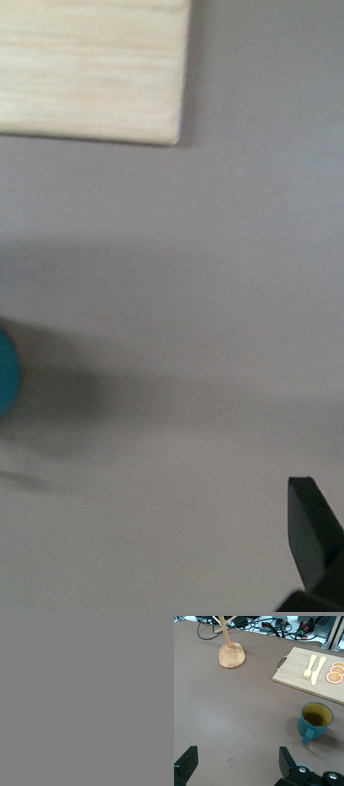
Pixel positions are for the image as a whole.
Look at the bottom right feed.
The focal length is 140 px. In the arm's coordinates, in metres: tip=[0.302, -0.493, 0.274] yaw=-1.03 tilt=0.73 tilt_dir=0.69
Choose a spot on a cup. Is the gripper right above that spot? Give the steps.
Cup: pixel (315, 719)
Spot straight below the gripper: (257, 781)
Offset right in the picture ≈ 0.202 m
Offset up in the picture ≈ 0.169 m
Picture right, in the arm's axes = (cos(yaw), sin(yaw)) = (cos(-1.03), sin(-1.03)) = (0.515, -0.857)
Picture up, in the arm's axes = (-sin(yaw), cos(yaw)) = (0.857, 0.515)
Move = offset right * picture right + offset up * picture up = 0.202 * (0.515, -0.857) + 0.169 * (0.857, 0.515) = (0.249, -0.086) m
New position = tip + move = (0.302, -0.493) + (0.249, -0.086) = (0.551, -0.579) m
Length of the move = sqrt(0.249^2 + (-0.086)^2) = 0.263 m
Lined up (within 0.02 m)? 0.263 >= 0.02, so no
